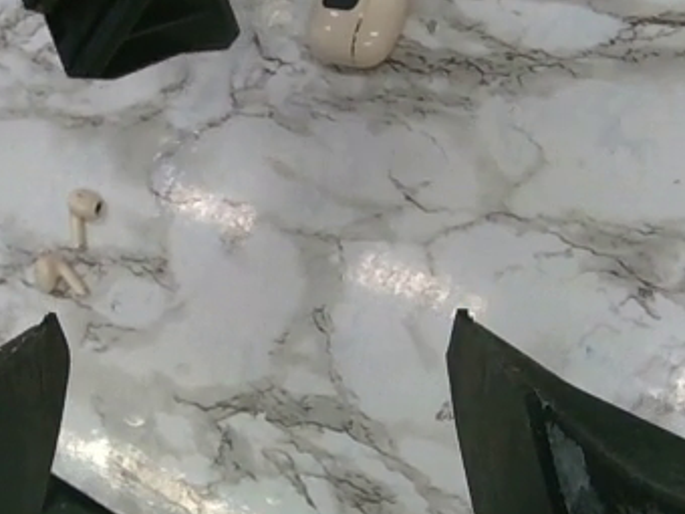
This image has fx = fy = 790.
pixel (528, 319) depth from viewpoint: 34.2 centimetres
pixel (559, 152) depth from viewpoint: 35.5 centimetres
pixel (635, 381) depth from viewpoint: 32.5 centimetres
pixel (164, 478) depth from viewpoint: 36.6 centimetres
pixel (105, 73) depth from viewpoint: 28.1 centimetres
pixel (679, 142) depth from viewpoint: 34.3 centimetres
